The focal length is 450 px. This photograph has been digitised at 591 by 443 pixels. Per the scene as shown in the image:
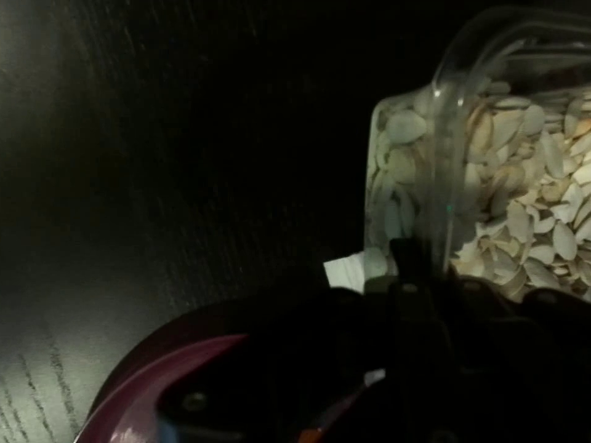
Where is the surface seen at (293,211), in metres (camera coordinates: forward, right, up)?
(0.259, -0.001, 0.005)

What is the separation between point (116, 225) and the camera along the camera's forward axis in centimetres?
23.8

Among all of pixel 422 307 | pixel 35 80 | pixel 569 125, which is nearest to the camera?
pixel 422 307

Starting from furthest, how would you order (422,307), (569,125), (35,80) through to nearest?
(35,80) → (569,125) → (422,307)

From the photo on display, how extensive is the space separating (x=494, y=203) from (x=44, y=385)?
239 mm

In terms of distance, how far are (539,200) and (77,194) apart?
0.715ft

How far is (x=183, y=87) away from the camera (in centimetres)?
23.5

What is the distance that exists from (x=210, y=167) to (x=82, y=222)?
0.224ft

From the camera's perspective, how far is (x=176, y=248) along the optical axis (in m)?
0.25

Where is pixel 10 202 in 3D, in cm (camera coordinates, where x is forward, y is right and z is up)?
(22.5, -13.4, 0.9)

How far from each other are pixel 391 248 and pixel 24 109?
0.597 ft

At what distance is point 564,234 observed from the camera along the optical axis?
0.646 feet

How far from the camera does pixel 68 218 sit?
0.761 feet

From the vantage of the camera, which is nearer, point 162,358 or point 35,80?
point 35,80

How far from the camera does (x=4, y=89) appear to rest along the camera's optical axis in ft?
0.71

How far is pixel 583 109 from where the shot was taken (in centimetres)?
18.8

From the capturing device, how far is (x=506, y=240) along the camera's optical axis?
0.19 meters

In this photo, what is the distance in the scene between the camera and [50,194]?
0.749ft

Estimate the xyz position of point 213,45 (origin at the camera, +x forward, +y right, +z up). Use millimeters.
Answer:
(235, -42, 90)

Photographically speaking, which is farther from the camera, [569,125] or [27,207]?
[27,207]

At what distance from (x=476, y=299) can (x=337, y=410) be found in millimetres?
47

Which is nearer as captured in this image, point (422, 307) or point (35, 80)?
point (422, 307)
